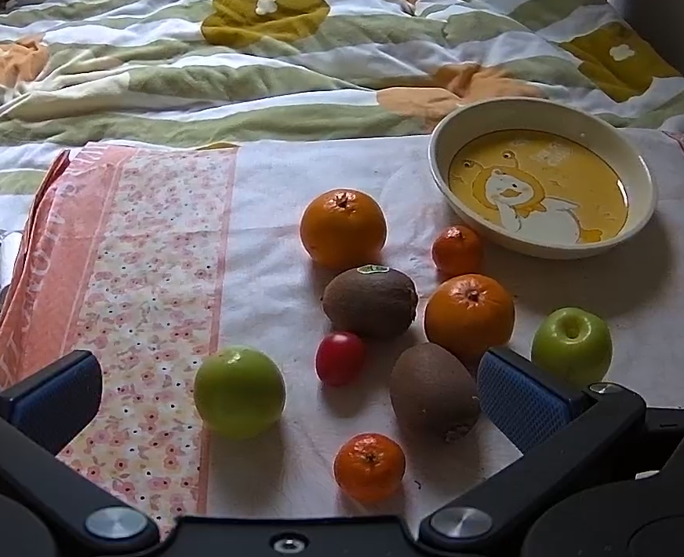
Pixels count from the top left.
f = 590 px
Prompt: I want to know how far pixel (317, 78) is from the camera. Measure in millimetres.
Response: approx. 939 mm

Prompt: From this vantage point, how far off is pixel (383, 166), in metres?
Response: approx. 0.52 m

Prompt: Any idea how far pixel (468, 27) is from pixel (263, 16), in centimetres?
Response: approx. 39 cm

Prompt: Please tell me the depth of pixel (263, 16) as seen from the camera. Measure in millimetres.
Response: approx. 1042 mm

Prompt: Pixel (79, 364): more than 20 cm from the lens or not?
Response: nope

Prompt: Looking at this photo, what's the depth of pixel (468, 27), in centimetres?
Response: approx. 98 cm

